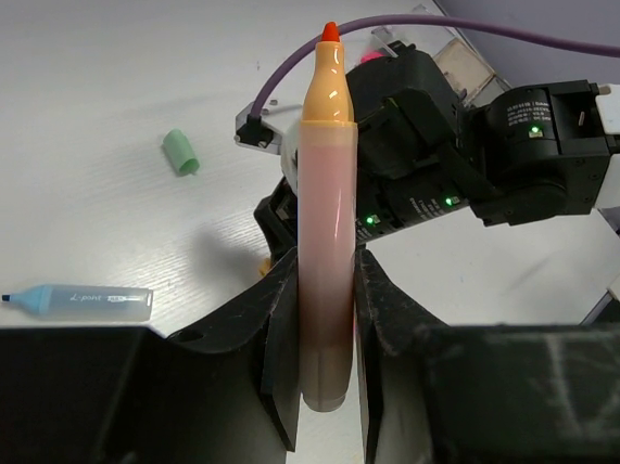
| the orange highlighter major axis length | 102 mm |
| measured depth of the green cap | 420 mm |
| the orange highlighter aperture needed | 14 mm |
